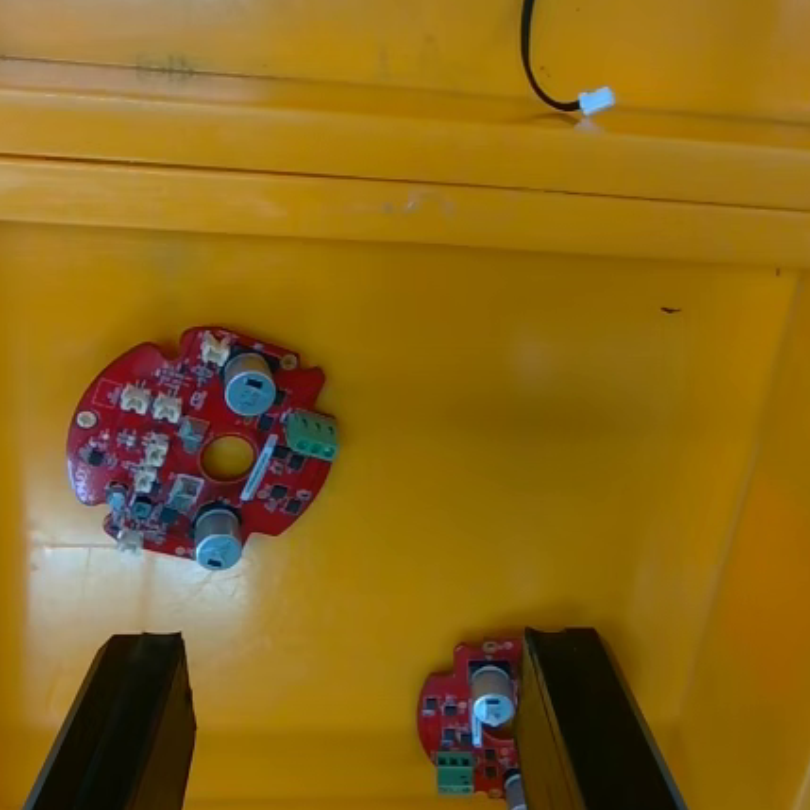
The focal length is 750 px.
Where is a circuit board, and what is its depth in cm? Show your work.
Location: (142, 438)
Edges: (71, 476), (312, 411)
Size in the image = sqrt((312 - 71)**2 + (476 - 411)**2) = 250 px
Physical size ~ 8.5 cm
Depth = focal length * physical size / size in the image = 750 * 8.5 / 250 = 25.5 cm
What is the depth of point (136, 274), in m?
0.246
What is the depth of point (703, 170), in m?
0.185
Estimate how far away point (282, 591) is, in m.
0.293
